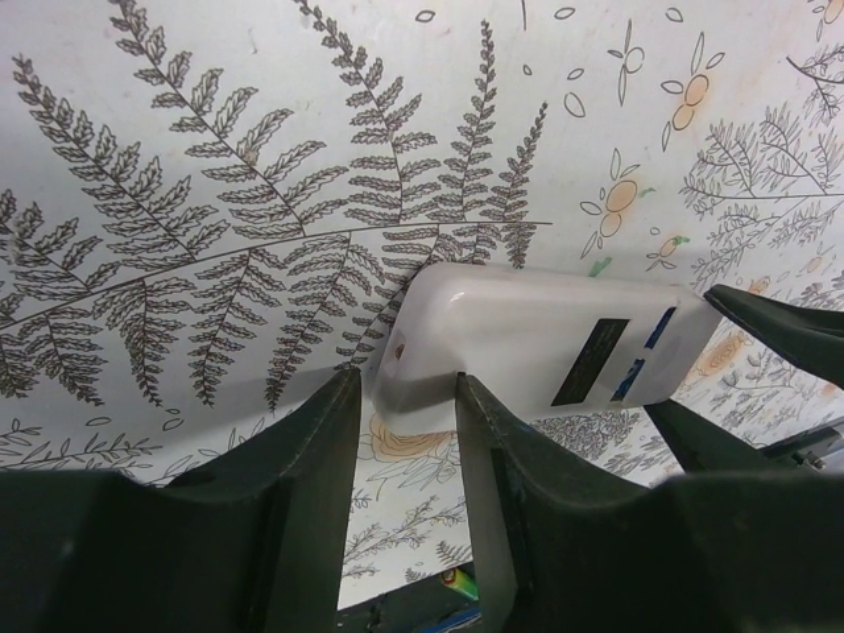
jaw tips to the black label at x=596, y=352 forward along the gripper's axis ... 0.022m
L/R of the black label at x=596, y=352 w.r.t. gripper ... right
